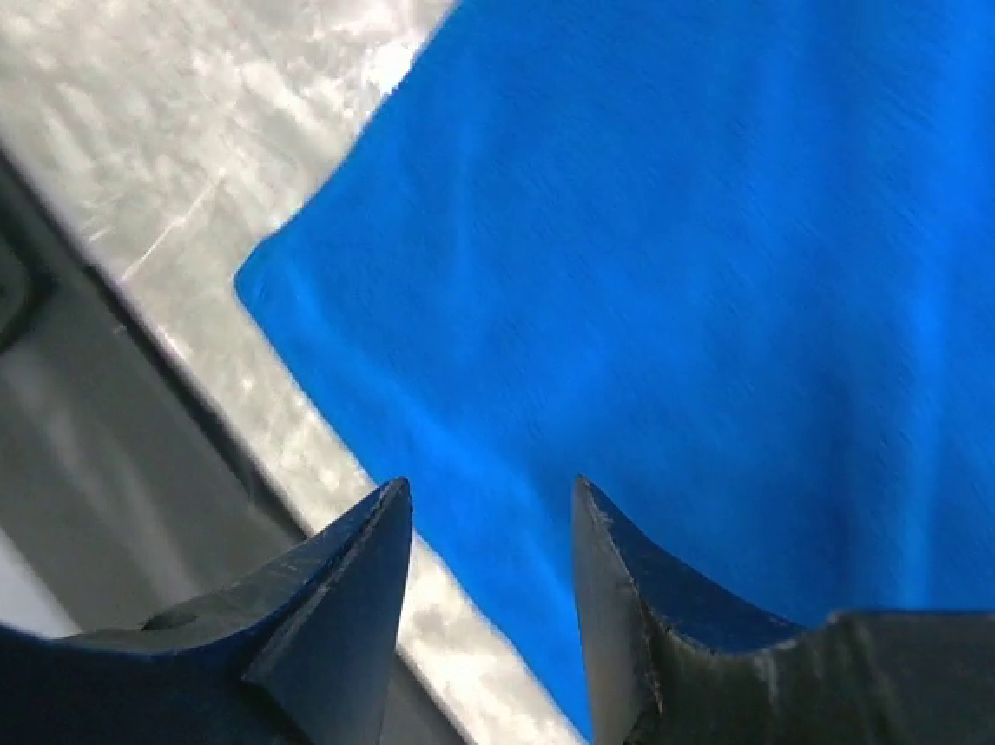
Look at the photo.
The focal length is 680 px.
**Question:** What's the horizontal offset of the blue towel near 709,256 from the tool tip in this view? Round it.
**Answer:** Probably 5 cm to the right.

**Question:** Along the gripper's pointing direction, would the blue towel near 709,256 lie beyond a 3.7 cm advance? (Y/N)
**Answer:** Y

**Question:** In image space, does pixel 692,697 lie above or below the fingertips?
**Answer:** Pixel 692,697 appears below the fingertips in the camera image.

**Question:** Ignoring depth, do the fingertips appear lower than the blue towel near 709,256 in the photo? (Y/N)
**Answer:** Y.

